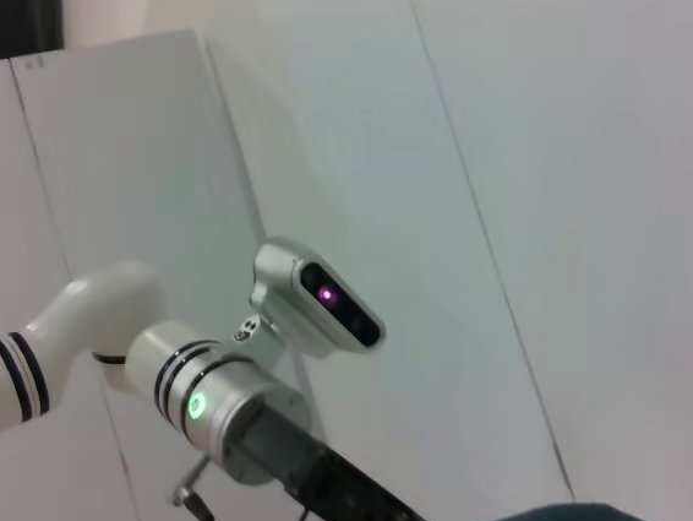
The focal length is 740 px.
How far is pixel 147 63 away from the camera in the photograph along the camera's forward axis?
1593 mm

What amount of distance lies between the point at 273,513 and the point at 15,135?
36.82 inches

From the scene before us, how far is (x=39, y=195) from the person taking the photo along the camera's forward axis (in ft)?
5.027

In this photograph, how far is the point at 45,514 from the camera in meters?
1.450

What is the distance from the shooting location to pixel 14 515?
4.714ft

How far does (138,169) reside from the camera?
1.573 metres

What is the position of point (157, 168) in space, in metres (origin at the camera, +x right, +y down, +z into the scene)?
(-0.398, -0.193, 1.580)

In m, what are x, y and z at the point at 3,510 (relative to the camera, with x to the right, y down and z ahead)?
(-0.656, 0.478, 1.434)

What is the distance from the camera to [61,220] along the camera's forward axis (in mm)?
1534

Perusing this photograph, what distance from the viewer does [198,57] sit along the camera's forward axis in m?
1.615

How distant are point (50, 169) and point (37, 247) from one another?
161mm

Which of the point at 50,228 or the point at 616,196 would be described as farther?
the point at 50,228

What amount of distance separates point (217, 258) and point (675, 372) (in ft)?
3.882

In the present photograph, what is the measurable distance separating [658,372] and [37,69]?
1417mm

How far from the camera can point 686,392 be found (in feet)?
1.683

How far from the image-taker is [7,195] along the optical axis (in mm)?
1521

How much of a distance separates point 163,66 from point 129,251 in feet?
1.312

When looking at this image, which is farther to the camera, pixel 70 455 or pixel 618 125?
pixel 70 455

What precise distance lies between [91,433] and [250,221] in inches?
21.18

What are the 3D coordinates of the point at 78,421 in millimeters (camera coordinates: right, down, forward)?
(-531, 319, 1488)

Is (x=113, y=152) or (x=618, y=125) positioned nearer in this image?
(x=618, y=125)
